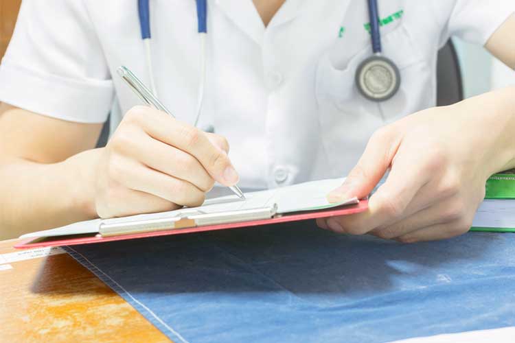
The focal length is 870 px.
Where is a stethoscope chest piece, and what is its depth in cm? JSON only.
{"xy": [378, 78], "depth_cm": 94.4}
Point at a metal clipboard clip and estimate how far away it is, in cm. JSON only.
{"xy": [185, 220], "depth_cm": 52.6}
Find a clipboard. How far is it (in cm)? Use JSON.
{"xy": [190, 224], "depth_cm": 52.7}
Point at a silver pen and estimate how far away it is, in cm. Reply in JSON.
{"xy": [154, 103], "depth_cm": 66.1}
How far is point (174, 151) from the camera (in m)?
0.602
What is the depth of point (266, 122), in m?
0.903
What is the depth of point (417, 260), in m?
0.571
